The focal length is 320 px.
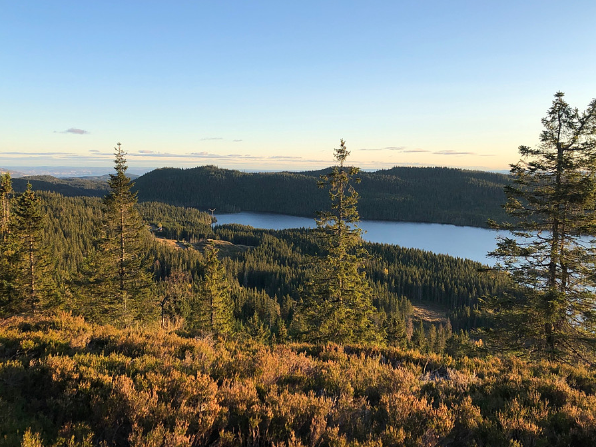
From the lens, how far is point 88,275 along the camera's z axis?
23.5m

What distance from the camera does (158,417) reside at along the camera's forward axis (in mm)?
4934

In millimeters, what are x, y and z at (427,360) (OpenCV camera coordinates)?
(3984, 4211, 9689)

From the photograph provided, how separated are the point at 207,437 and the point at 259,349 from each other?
507 centimetres

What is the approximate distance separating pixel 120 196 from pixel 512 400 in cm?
2331

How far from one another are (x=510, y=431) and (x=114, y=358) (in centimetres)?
797

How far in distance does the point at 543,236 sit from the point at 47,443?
58.3 feet

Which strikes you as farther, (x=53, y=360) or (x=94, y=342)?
(x=94, y=342)

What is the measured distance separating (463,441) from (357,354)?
17.8 feet

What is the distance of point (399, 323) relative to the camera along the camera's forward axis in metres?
45.1

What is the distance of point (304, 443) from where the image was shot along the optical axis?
465 cm

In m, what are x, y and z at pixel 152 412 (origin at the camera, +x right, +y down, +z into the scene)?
(-2.31, 3.01, 5.01)

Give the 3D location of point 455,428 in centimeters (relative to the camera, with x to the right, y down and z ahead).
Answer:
(263, 344, 526)

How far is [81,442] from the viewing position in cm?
448

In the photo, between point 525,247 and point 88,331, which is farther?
point 525,247

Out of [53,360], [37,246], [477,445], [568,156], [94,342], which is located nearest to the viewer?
[477,445]

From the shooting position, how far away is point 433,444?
460 cm

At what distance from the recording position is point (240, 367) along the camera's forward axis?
7.38 meters

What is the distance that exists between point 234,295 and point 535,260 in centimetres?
6726

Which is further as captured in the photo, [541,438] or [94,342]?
[94,342]

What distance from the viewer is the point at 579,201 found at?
42.4 feet

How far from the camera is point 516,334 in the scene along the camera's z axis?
13.8 m

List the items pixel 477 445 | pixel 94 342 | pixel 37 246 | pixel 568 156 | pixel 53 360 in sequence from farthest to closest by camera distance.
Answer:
1. pixel 37 246
2. pixel 568 156
3. pixel 94 342
4. pixel 53 360
5. pixel 477 445
